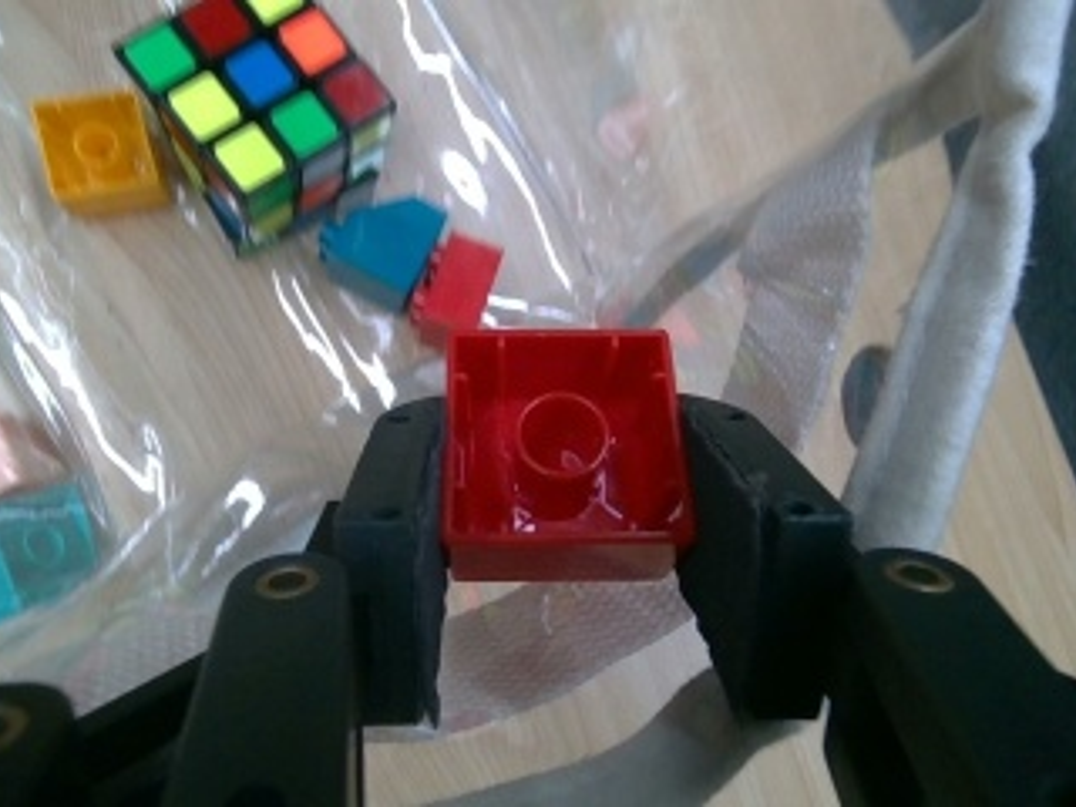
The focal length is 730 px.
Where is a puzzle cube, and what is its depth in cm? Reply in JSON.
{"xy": [260, 109], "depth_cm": 20.4}
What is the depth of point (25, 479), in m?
0.21
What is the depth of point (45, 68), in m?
0.25
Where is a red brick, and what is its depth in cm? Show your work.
Location: (559, 452)
Edges: (569, 331), (569, 580)
Span in the image = 580 - 331 = 249 px
Actual span ≈ 3.6 cm
Depth = focal length × actual span / span in the image = 730 × 3.6 / 249 = 10.6 cm
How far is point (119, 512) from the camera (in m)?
0.24
